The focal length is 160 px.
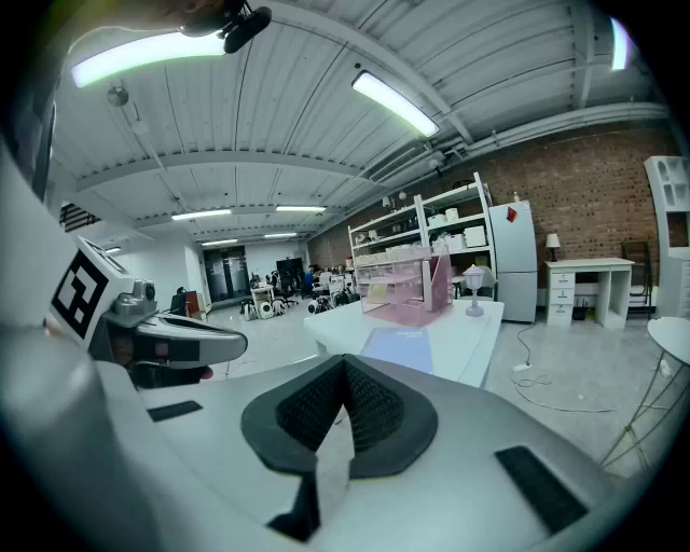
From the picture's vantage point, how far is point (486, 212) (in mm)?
1579

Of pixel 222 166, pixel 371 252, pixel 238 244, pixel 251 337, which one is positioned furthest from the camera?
pixel 238 244

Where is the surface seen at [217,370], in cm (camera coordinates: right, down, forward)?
(-161.0, 121.9, 159.6)

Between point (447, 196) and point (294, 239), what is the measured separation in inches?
199.76

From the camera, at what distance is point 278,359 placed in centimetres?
198.1

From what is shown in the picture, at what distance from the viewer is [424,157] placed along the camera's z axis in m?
2.198

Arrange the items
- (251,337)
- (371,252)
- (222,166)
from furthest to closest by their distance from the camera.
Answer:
(371,252)
(251,337)
(222,166)

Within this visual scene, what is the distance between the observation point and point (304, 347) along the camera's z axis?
2285 mm

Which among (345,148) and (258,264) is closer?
(345,148)

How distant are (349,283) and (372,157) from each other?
3134mm

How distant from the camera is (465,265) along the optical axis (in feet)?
7.848

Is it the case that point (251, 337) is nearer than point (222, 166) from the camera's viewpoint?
No

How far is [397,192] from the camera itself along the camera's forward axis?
3.396 m

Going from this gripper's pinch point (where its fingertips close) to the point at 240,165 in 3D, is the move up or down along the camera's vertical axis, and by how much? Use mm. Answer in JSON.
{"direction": "up", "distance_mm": 1705}

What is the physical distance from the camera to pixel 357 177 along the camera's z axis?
115.72 inches

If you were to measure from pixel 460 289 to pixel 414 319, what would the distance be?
72.48 inches

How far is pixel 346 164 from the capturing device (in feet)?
9.057

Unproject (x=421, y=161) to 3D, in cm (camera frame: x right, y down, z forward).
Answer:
(132.4, -193.8, 226.4)

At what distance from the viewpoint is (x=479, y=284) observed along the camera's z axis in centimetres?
50.0

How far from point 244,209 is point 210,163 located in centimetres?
216.3

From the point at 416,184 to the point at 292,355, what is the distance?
385.2cm

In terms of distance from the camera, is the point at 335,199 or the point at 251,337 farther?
the point at 335,199

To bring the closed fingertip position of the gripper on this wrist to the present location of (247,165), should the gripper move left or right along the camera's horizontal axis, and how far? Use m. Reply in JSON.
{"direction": "left", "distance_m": 1.445}

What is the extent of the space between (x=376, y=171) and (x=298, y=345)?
3.402 metres

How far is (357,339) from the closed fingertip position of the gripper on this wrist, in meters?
0.462

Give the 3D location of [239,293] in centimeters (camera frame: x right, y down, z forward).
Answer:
(-381.9, 68.4, 542.4)

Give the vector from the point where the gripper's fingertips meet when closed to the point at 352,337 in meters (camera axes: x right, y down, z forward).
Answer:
(0.039, 0.168, 0.444)
